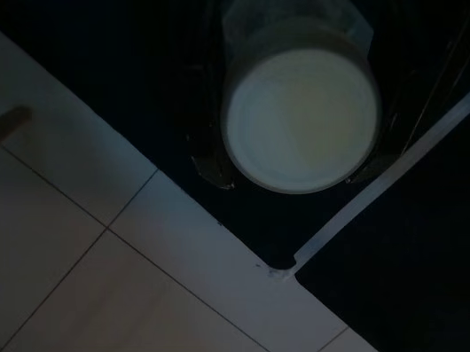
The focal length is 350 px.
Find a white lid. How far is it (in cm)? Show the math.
Pixel: (301, 118)
Edge pixels: (226, 121), (376, 121)
Span in pixels = 376 - 226 = 150 px
Actual span ≈ 3.1 cm
Distance = focal length · actual span / span in pixels = 350 · 3.1 / 150 = 7.2 cm
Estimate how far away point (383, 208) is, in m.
0.790
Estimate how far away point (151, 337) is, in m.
0.920
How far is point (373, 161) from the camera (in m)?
0.085
